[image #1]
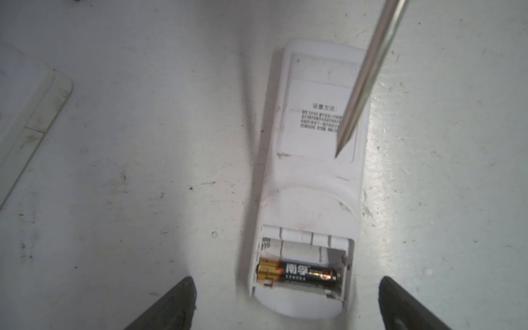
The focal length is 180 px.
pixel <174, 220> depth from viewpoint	11.4 centimeters
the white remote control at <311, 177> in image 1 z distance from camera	10.1 centimeters
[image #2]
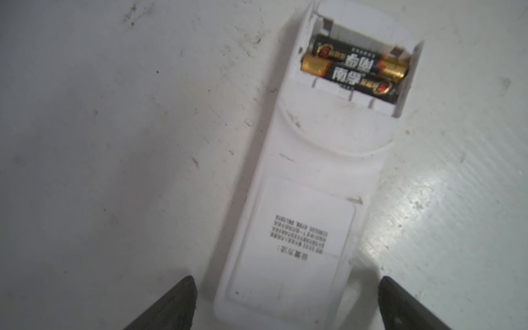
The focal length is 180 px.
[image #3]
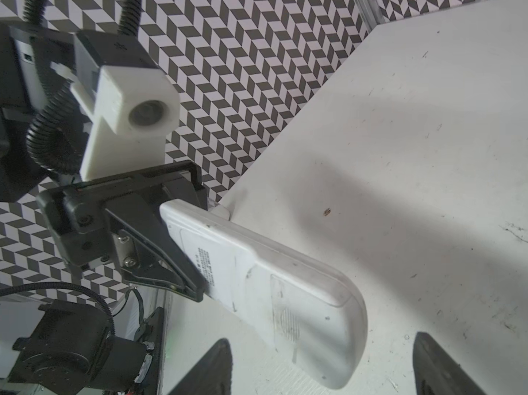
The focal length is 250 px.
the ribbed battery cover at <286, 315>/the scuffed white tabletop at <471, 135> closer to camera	the ribbed battery cover
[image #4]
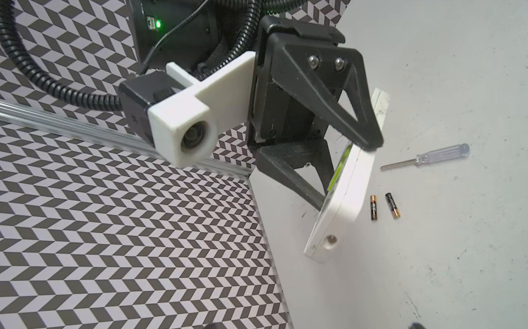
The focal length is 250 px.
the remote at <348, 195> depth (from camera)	11.9 centimeters
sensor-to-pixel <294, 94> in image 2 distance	8.5 centimeters
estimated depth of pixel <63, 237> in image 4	52.4 centimeters
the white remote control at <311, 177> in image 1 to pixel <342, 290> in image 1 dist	6.0 centimeters
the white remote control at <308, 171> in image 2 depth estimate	8.6 centimeters
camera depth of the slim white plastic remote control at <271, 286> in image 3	11.2 centimeters
